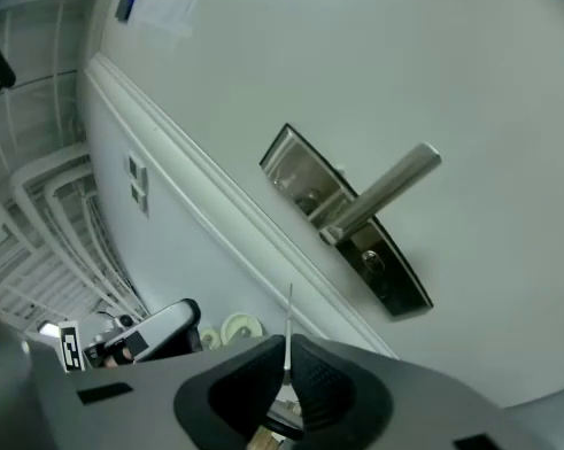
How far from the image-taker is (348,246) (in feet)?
0.73

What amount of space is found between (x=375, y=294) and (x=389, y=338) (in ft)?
0.46

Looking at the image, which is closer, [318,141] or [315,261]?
[318,141]

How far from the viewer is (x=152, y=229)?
567 mm

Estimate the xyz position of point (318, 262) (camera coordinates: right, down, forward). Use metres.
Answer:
(0.060, 0.061, 0.274)

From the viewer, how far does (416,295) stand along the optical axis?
196 mm

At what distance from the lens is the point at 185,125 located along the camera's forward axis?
0.28 metres

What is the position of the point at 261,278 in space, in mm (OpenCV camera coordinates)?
(-41, 103, 323)

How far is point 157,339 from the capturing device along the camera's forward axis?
11.4 centimetres

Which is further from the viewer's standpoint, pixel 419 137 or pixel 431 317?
pixel 431 317

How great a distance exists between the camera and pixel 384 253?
200 mm

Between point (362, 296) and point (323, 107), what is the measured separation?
0.28 meters

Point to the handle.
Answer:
(383, 195)

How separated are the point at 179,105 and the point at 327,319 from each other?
0.50 meters

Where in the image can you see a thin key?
(288, 316)

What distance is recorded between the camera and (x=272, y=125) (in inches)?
8.38

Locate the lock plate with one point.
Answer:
(385,268)

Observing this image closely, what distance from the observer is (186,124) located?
0.28 metres

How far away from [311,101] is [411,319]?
1.159ft

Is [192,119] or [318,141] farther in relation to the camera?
[192,119]
